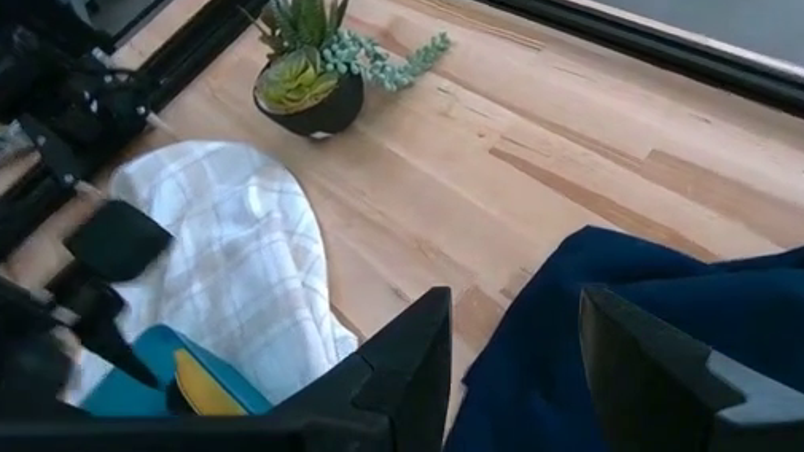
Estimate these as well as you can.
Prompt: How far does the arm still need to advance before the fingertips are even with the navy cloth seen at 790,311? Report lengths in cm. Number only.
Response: 15.7

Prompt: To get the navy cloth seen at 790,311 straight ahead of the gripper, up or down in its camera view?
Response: down

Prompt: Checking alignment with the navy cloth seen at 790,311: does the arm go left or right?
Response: right

